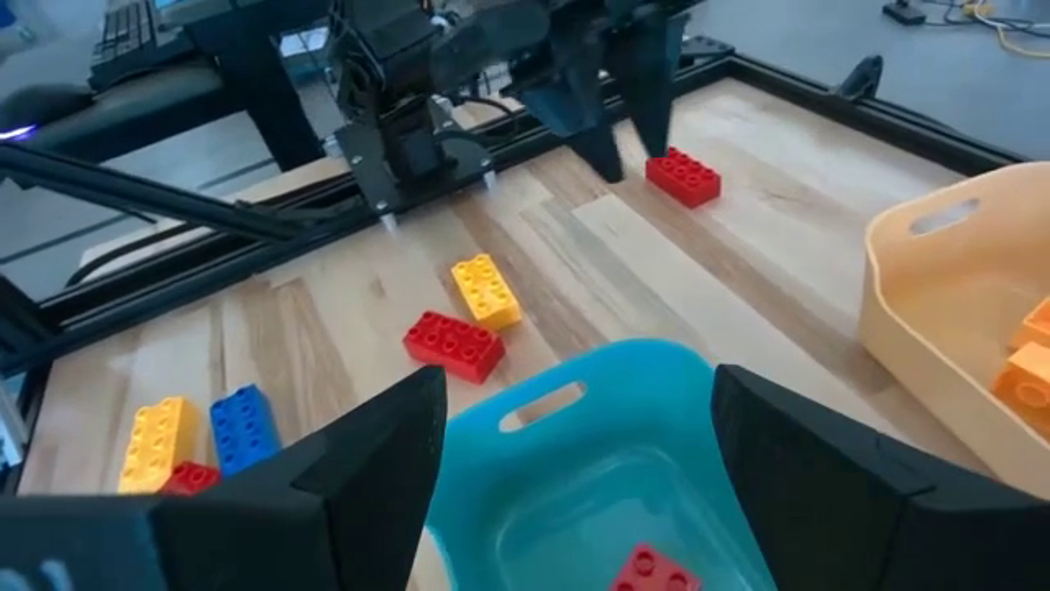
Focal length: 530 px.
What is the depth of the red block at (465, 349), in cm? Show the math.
Physical span ≈ 6.6 cm
Edge pixels: (411, 328), (496, 362)
Apparent span = √((496 - 411)² + (362 - 328)²) = 92 px
Depth = focal length × physical span / apparent span = 530 × 6.6 / 92 = 38.0 cm
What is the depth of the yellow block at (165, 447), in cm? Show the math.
Physical span ≈ 4.1 cm
Edge pixels: (131, 439), (193, 455)
Apparent span = √((193 - 131)² + (455 - 439)²) = 64 px
Depth = focal length × physical span / apparent span = 530 × 4.1 / 64 = 34.0 cm
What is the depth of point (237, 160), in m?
2.738
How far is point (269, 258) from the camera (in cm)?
48.2
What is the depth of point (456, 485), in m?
0.253
